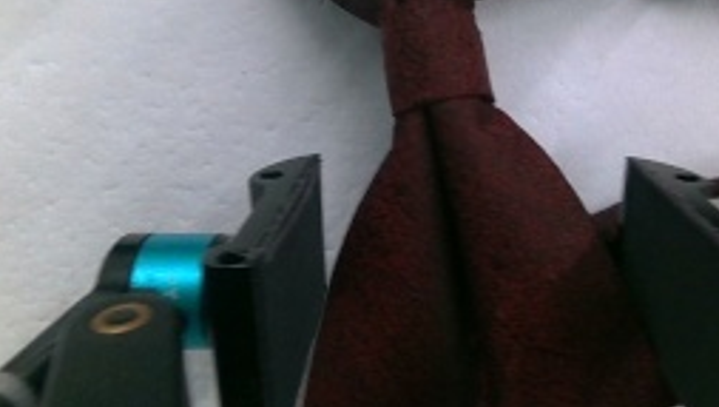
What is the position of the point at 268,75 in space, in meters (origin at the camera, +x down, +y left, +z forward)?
(-0.025, 0.017, 0.121)

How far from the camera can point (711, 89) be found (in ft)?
0.394

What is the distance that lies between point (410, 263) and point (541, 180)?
0.021m

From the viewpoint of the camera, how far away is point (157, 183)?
11.9 cm

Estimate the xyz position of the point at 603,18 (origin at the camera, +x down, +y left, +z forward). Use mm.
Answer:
(-38, -50, 121)

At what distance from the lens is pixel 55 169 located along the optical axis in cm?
12.0

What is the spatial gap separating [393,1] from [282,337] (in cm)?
4.9

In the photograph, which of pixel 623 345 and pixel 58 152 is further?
pixel 58 152

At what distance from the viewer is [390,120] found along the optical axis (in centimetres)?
12.0

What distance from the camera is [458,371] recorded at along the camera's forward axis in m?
0.087

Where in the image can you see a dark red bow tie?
[436, 58]

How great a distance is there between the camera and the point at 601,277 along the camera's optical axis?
0.083 m

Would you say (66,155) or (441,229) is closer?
(441,229)

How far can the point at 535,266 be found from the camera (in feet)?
0.268

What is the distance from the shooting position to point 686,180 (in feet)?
0.270

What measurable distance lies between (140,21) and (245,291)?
0.076m

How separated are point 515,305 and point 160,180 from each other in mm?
71
